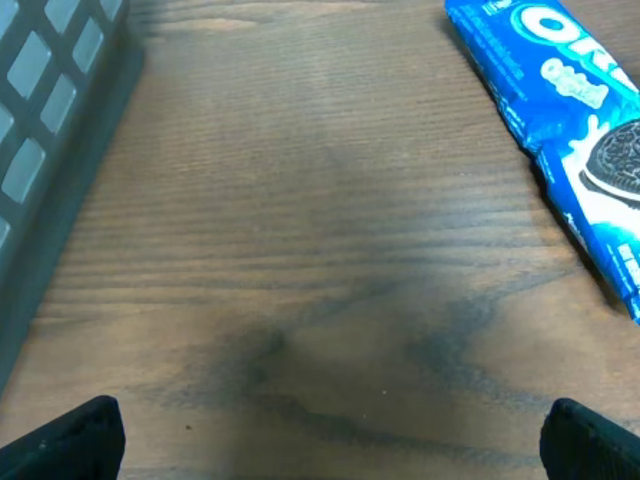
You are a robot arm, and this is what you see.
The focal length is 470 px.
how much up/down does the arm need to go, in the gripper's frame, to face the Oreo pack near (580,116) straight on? Up 40 millimetres.
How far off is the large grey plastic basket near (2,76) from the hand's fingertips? Approximately 173 millimetres.
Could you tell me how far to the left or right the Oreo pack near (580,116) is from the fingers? Right 108 millimetres.
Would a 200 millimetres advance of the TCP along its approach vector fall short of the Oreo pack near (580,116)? No.
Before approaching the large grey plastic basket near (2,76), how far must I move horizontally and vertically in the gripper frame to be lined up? Left 120 millimetres, then up 58 millimetres.
